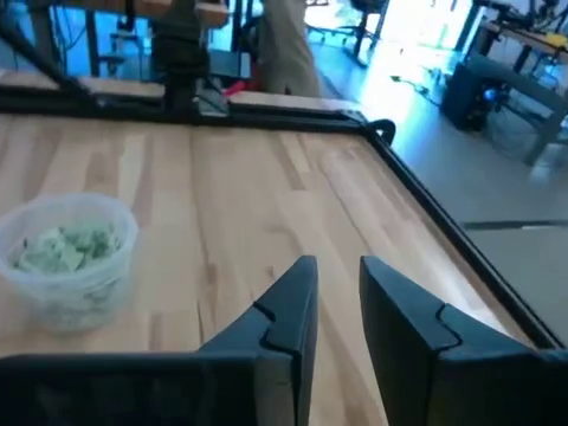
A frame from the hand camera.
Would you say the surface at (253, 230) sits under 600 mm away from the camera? Yes
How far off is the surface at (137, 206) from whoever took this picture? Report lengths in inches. The depth is 19.5 in.
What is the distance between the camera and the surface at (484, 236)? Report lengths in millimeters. It's about 2132 mm away.
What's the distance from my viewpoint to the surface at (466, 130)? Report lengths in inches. Estimated at 135.1 in.
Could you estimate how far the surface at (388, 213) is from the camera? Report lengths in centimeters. Roughly 58.0 cm.
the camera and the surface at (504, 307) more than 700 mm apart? No
